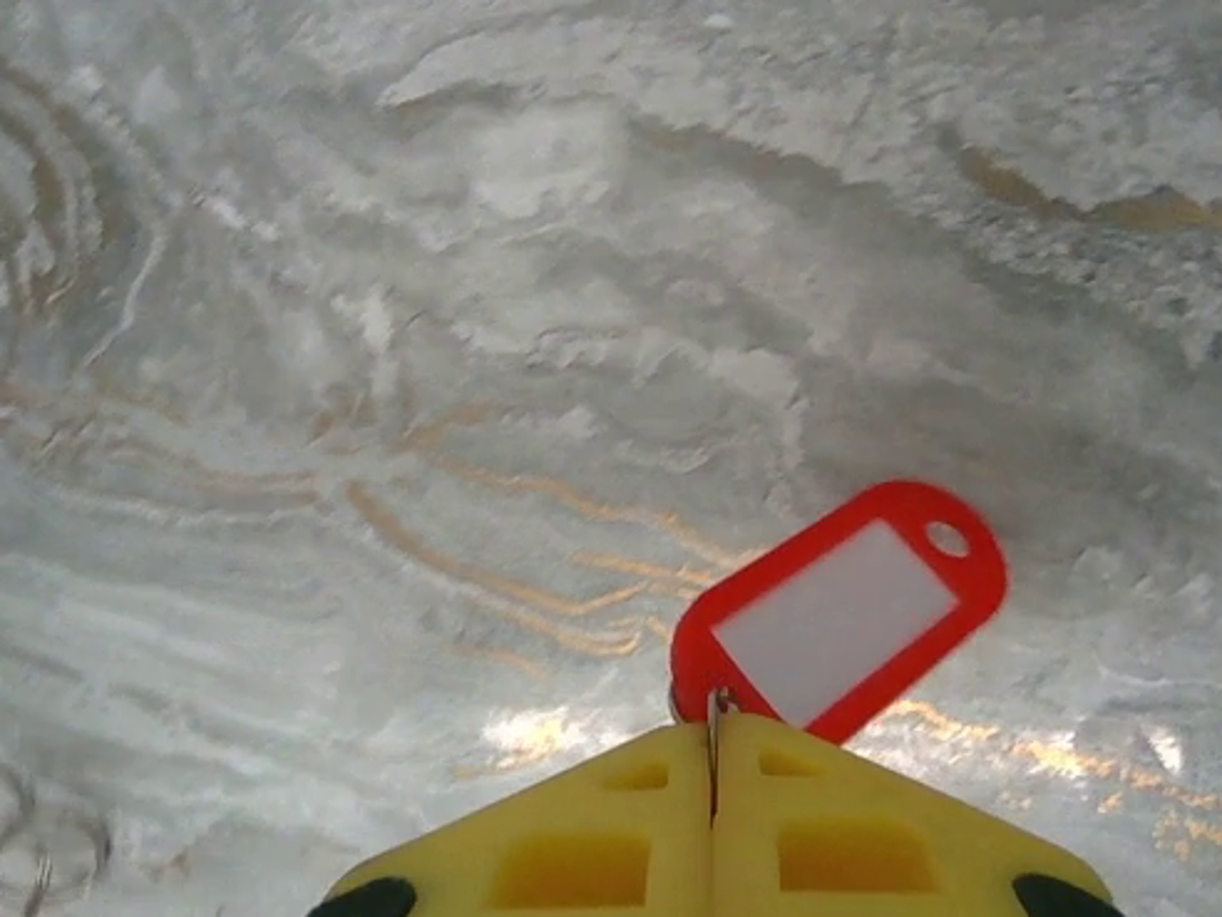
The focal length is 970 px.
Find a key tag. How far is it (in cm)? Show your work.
Position in the image: (838, 620)
Edge pixels: (784, 545), (885, 707)
Size in pixels = sqrt((885 - 784)^2 + (707 - 545)^2) = 191 px
Real size ≈ 2.4 cm
Distance from the camera = focal length * real size / size in pixels = 970 * 2.4 / 191 = 12.2 cm
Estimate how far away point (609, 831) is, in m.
0.071
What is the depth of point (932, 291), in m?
0.125
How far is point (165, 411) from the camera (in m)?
0.164
